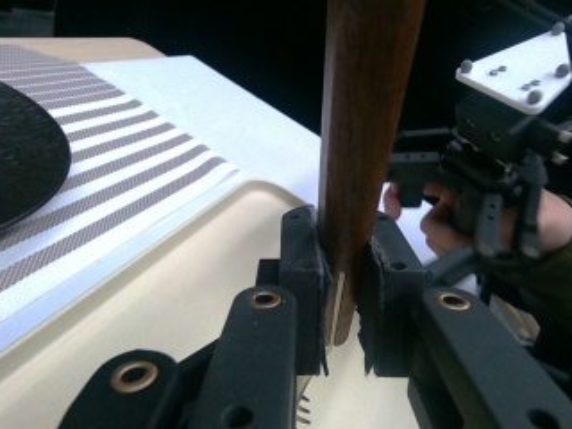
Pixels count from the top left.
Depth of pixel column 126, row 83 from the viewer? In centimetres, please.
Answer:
Roughly 44.5 cm.
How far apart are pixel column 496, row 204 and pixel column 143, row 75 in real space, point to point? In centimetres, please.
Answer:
Roughly 42.0 cm.
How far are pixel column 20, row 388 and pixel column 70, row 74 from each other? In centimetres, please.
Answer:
Roughly 34.0 cm.
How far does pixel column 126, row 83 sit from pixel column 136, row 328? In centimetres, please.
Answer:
Roughly 32.4 cm.
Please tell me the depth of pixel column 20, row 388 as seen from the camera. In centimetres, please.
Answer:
Roughly 17.4 cm.
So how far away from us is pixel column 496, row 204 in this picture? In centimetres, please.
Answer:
Roughly 23.4 cm.
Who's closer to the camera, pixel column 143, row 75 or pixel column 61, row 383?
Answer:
Pixel column 61, row 383.
